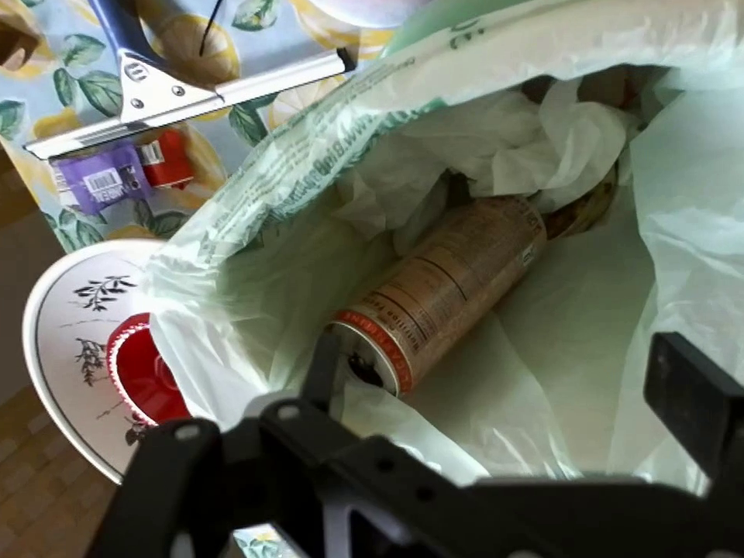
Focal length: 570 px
The real width of the can at (400, 328) is roughly 5cm.
Comparing the can at (400, 328) with the purple wrapper at (104, 175), the nearer to the camera is the can.
